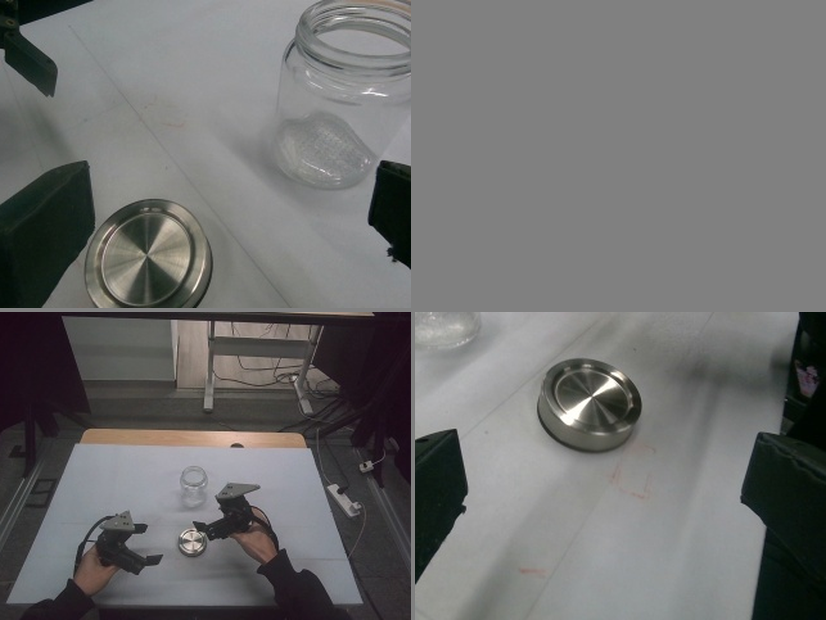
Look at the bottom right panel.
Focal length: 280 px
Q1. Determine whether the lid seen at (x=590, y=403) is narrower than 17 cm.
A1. Yes.

